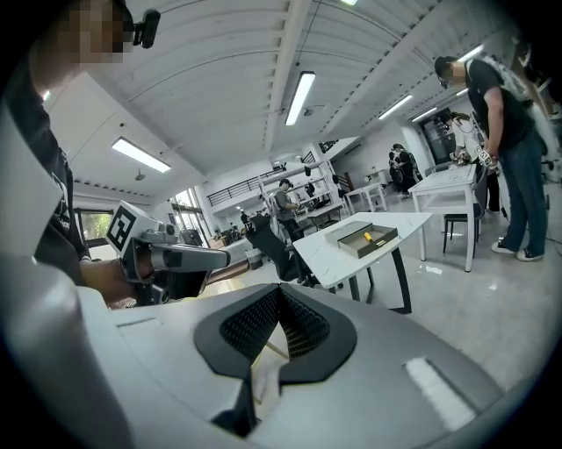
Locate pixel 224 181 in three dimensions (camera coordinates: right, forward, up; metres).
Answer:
(-2.155, 4.672, 1.451)

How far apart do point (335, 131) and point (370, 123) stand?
152.2cm

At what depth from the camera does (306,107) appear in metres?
2.189

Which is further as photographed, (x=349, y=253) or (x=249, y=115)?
(x=249, y=115)

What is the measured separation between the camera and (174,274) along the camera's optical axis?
0.171 m

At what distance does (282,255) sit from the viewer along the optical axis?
1.474 metres

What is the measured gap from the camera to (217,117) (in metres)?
1.818

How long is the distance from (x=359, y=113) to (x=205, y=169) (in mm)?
4930

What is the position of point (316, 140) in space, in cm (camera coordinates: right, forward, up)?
(113.5, 384.5, 255.1)

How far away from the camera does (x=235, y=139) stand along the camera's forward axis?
2712 mm

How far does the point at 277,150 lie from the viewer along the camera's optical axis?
3680 mm

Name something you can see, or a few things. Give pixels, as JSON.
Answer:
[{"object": "box", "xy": [369, 241]}]

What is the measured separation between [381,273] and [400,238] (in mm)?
1062

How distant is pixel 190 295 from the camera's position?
185 mm

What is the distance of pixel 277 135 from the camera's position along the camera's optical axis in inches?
126.91

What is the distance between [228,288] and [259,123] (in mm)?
3045

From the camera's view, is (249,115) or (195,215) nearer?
(249,115)

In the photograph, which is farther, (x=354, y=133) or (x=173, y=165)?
(x=354, y=133)
